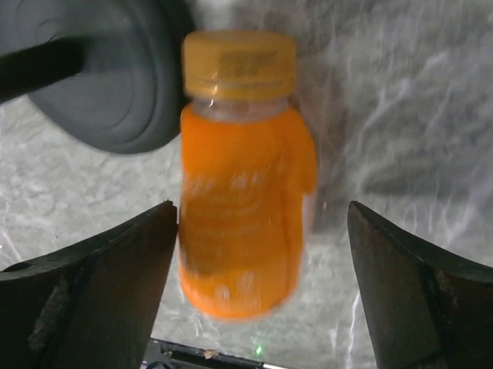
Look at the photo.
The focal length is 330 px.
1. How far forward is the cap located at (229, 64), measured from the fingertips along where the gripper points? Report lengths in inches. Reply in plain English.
Moving straight along its axis, the tool tip reaches the level of the cap located at (229, 64) after 0.4 inches.
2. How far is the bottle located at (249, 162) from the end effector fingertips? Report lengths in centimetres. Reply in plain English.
The bottle located at (249, 162) is located 4.1 centimetres from the end effector's fingertips.
